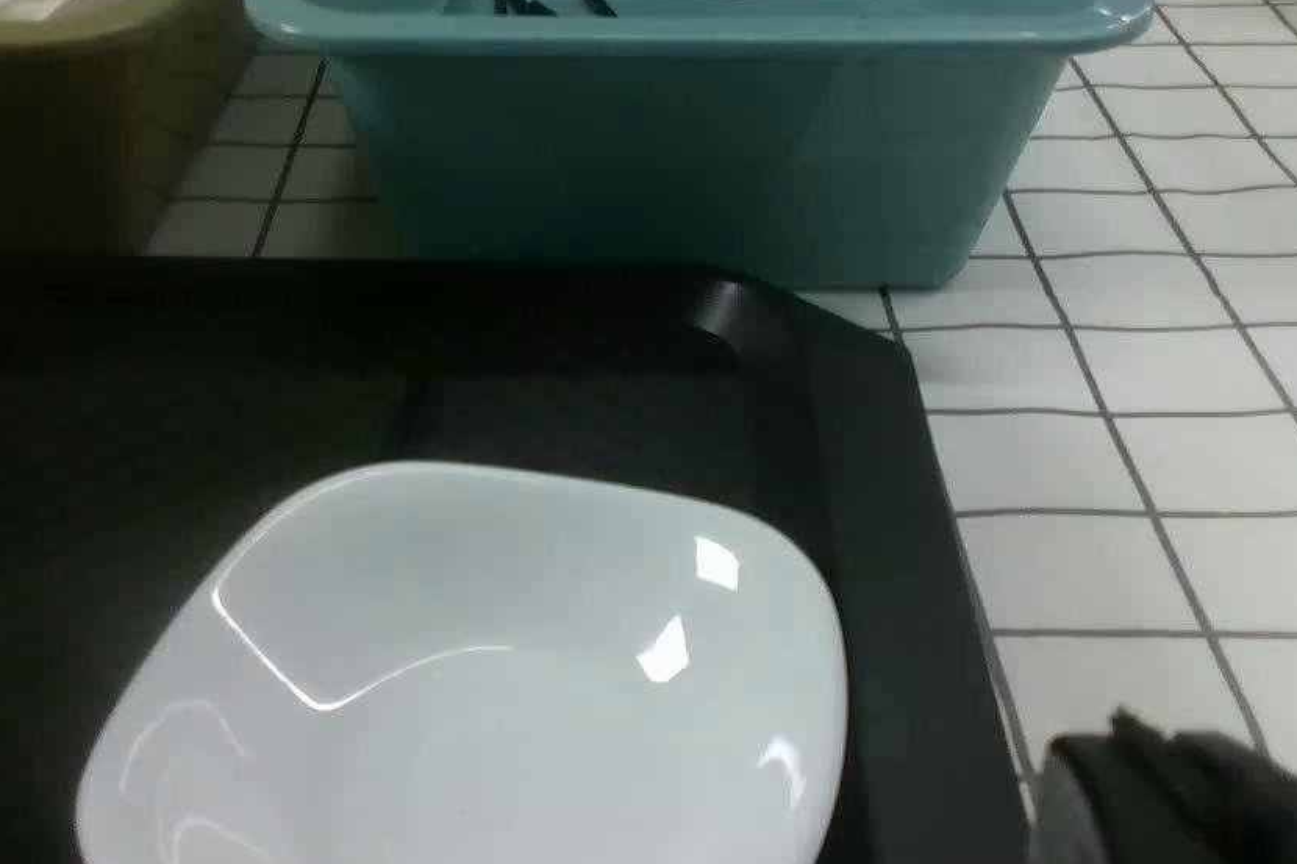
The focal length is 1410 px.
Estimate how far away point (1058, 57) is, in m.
0.35
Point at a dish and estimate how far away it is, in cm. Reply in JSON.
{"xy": [471, 725], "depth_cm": 29.0}
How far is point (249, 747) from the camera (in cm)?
27.4
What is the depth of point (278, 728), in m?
0.28
